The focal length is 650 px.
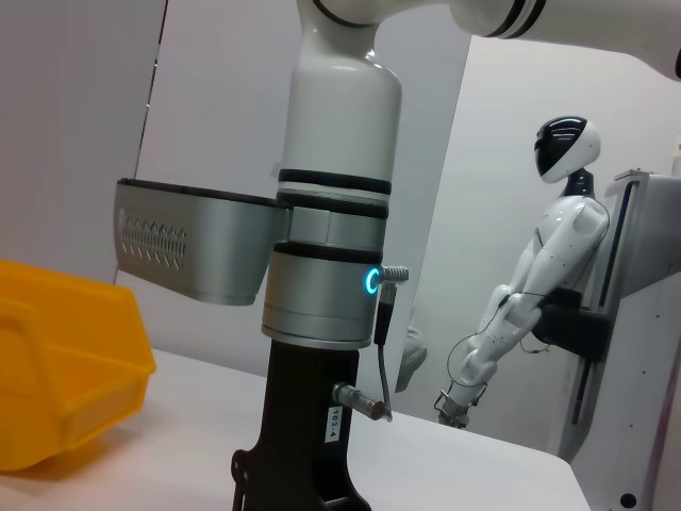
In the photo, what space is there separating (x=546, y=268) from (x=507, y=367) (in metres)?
0.589

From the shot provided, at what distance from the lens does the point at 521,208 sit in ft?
7.542

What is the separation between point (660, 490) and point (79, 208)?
1855 mm

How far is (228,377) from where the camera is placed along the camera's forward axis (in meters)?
0.771

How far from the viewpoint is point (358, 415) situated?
0.726 metres

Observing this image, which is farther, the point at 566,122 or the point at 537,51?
the point at 537,51

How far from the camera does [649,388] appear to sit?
1883 millimetres

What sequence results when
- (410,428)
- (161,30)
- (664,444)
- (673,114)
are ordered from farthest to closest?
(673,114), (664,444), (161,30), (410,428)

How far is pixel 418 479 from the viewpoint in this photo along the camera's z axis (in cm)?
57.8

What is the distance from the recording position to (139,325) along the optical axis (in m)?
0.536

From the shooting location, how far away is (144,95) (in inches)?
32.44

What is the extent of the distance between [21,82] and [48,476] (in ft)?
1.780

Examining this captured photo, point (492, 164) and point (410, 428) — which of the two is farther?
point (492, 164)

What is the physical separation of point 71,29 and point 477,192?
174.0cm

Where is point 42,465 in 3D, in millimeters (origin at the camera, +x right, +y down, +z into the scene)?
(-204, 146, 459)

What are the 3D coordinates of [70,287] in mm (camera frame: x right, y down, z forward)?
(-215, 24, 536)

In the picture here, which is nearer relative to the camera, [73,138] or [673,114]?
[73,138]

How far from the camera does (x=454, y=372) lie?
198.9 cm

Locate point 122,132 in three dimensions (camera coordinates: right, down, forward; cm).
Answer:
(-26.3, -15.7, 81.5)

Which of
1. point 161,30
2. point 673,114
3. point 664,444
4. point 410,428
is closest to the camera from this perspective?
point 410,428

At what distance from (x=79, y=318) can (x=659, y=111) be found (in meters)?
2.207

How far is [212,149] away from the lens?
33.22 inches

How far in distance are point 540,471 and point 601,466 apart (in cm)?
143.5
